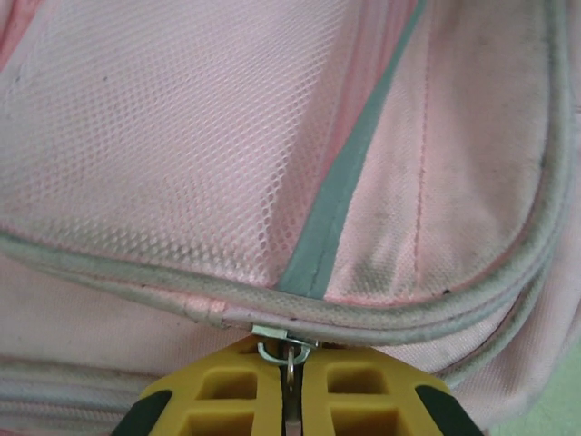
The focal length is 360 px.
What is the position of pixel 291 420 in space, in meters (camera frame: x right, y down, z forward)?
(0.001, 0.041, 0.071)

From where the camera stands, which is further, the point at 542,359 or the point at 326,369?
the point at 542,359

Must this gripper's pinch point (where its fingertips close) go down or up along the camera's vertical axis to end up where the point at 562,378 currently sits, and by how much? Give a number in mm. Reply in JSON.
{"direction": "down", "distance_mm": 49}

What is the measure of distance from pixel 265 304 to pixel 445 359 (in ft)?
0.225

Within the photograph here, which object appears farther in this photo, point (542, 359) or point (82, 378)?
point (542, 359)

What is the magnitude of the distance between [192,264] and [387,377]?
0.042 m

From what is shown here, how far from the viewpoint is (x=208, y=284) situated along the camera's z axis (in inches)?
2.56

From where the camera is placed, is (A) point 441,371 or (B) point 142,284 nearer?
(B) point 142,284

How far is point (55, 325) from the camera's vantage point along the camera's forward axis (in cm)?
8.3

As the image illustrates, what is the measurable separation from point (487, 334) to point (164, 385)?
94 mm

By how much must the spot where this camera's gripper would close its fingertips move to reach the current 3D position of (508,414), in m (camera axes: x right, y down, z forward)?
(0.069, 0.028, 0.017)

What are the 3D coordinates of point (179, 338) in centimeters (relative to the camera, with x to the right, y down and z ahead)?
(-2.6, 2.9, 8.5)

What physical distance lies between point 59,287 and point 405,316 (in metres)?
0.078

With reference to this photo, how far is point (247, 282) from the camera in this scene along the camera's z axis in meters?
0.066

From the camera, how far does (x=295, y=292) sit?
6.6 cm

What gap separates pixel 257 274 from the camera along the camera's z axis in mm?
67

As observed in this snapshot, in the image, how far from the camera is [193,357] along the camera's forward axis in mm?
85

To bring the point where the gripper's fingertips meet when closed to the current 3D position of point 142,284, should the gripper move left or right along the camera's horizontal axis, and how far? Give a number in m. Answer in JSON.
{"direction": "left", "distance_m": 0.028}

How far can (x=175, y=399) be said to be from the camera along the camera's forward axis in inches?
2.38

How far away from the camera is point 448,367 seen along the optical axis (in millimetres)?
104

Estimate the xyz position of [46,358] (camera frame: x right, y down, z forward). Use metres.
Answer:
(-0.057, 0.034, 0.083)

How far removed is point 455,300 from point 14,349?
10.0 centimetres

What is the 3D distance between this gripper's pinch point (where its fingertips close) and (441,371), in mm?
47

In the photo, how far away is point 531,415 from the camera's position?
6.87 inches
